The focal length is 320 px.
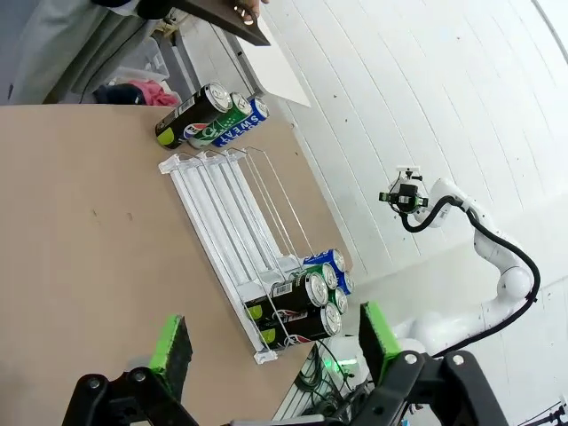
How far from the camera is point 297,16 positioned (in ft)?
6.290

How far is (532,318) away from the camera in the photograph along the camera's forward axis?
1.708m

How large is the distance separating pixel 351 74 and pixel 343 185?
738 mm

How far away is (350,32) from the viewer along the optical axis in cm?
182.5

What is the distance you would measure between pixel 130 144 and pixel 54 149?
138mm

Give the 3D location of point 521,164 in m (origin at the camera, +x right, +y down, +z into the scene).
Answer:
(1.509, -0.328, 1.623)

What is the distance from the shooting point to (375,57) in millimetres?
1818

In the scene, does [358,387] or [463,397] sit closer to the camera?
[463,397]

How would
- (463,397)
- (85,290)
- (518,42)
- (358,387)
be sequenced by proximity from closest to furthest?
(463,397)
(85,290)
(358,387)
(518,42)

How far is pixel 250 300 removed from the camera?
1.718ft

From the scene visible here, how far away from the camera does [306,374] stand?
87.6cm

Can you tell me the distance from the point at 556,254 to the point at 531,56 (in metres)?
1.322

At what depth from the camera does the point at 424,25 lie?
1.643 meters

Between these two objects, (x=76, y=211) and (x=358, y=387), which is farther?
(x=358, y=387)

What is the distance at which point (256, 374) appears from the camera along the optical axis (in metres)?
0.503

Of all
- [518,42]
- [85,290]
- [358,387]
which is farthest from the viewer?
[518,42]

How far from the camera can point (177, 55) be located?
2.276 m

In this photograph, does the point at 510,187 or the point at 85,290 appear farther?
the point at 510,187

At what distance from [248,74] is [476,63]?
148.5 cm

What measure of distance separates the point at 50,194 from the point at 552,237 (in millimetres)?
2446

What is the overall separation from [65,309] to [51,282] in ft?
0.106

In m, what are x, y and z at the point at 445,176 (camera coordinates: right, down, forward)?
(1.018, -0.253, 1.839)

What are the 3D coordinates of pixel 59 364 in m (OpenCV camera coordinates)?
(-0.232, 0.154, 0.251)
